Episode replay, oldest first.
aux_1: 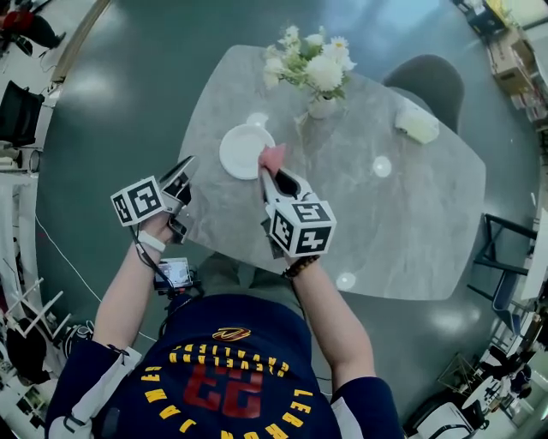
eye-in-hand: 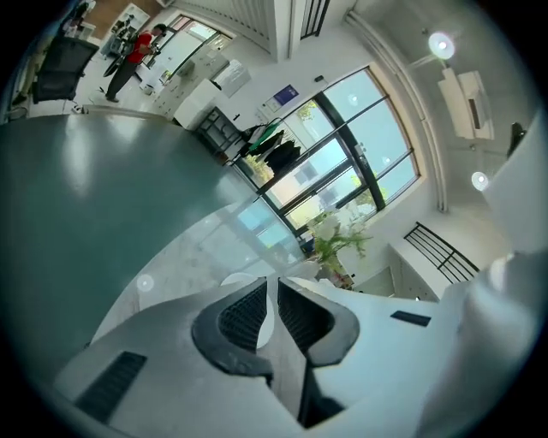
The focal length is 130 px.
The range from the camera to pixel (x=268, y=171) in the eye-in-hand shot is 3.01 m.
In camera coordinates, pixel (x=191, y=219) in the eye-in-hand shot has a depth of 1.10 m.
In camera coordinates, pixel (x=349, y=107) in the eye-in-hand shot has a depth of 2.21 m.
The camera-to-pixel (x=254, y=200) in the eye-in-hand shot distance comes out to 2.73 m.
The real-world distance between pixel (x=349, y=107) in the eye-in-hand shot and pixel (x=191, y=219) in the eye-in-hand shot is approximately 3.80 m.
